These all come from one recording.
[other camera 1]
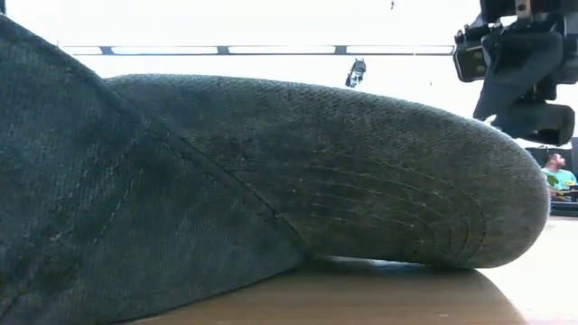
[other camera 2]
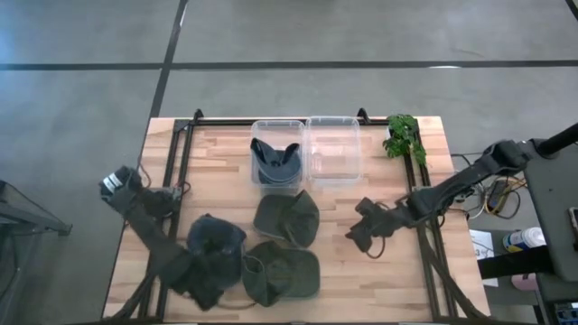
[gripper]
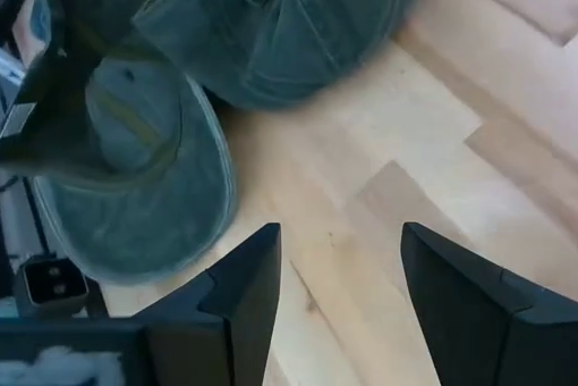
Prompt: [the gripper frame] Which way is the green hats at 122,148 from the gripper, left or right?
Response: It's left for the green hats at 122,148.

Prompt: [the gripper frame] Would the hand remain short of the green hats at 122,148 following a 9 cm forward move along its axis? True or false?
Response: True

